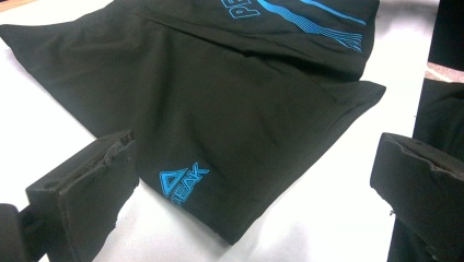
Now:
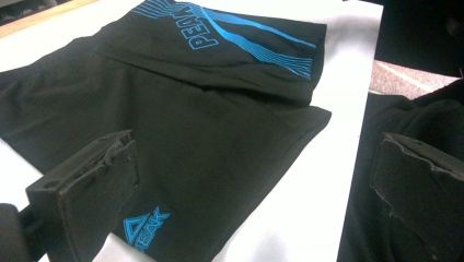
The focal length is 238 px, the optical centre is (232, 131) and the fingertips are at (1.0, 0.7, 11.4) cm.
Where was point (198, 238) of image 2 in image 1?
[240, 197]
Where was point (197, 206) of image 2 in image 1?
[238, 166]
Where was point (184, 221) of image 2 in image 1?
[224, 179]
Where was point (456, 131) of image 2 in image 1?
out of view
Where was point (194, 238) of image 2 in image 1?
[236, 197]
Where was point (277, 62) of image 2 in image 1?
[324, 34]
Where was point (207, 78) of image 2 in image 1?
[249, 43]
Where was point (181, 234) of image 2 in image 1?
[221, 191]
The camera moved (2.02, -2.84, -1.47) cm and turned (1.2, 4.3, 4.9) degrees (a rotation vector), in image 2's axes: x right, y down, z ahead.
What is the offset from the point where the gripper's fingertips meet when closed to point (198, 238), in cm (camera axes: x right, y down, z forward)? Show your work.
In image 1: (240, 197)
Lens distortion: small
Corrected for the turn = (240, 197) rotated by (-1.2, -4.3, -4.9) degrees = (228, 202)
Parallax in y = 202 - 238 = -36 px
Pixels from centre = 202 - 131 = 71 px
Depth = (focal length * move down - pixels from centre * move ahead) / parallax = (238 * (-2.84) - 71 * (-1.47)) / (-36) = (-675.92 - (-104.37)) / (-36) = -571.55 / (-36) = 15.9 cm
Right of the camera = (x - centre x) * depth / focal length = (198 - 232) * 15.9 / 238 = -2.3 cm
Down from the camera = (y - centre y) * depth / focal length = (238 - 131) * 15.9 / 238 = 7.1 cm
From the fingertips = (right, down, depth) - fingertips = (-2.3, 7.1, 15.9) - (1.0, 0.7, 11.4) = (-3.3, 6.4, 4.5) cm
Between the fingers? no
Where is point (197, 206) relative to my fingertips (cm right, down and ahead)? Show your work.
In image 1: (238, 166)
Lens distortion: small
Corrected for the turn = (238, 166) rotated by (-1.2, -4.3, -4.9) degrees = (223, 171)
Parallax in y = 171 - 206 = -35 px
Pixels from centre = 171 - 131 = 40 px
Depth = (focal length * move down - pixels from centre * move ahead) / parallax = (238 * (-2.84) - 40 * (-1.47)) / (-35) = (-675.92 - (-58.8)) / (-35) = -617.12 / (-35) = 17.6 cm
Right of the camera = (x - centre x) * depth / focal length = (197 - 232) * 17.6 / 238 = -2.6 cm
Down from the camera = (y - centre y) * depth / focal length = (206 - 131) * 17.6 / 238 = 5.5 cm
From the fingertips = (right, down, depth) - fingertips = (-2.6, 5.5, 17.6) - (1.0, 0.7, 11.4) = (-3.6, 4.8, 6.2) cm
Between the fingers? no
